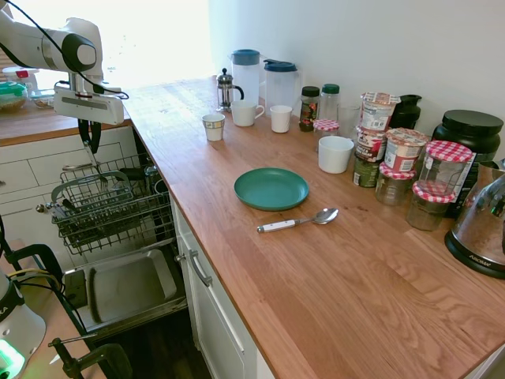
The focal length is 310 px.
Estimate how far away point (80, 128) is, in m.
0.888
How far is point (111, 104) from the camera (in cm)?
82.8
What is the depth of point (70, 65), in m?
0.717
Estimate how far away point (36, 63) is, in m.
0.721
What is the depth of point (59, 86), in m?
0.866
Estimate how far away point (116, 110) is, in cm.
84.2
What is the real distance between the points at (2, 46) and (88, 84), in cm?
18.1
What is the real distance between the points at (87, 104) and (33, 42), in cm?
19.0
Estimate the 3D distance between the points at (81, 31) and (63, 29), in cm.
4.3
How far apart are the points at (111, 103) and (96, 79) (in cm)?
7.5
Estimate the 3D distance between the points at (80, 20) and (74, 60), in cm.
12.9
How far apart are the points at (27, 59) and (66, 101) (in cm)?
15.8
